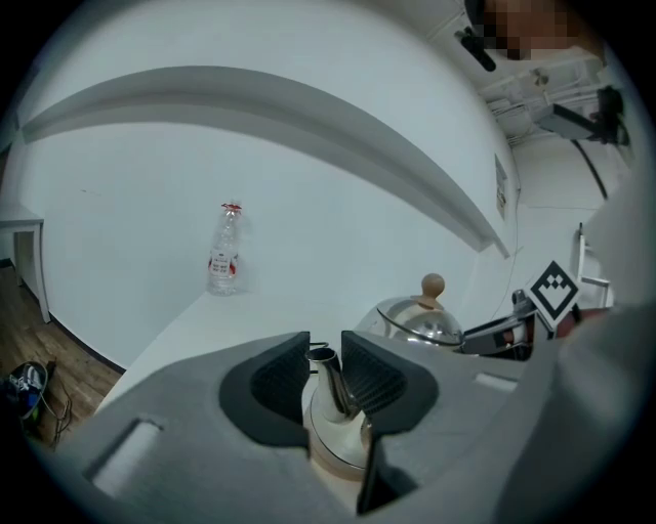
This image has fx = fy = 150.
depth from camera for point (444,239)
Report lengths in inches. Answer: 31.0 in.
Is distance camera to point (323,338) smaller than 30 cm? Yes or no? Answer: No
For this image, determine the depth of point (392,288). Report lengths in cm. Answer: Somewhere near 71.4 cm.
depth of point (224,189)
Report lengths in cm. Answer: Roughly 42.6 cm.
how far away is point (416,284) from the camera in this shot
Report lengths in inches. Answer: 30.3 in, roughly.
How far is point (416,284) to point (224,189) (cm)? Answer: About 95.4 cm.
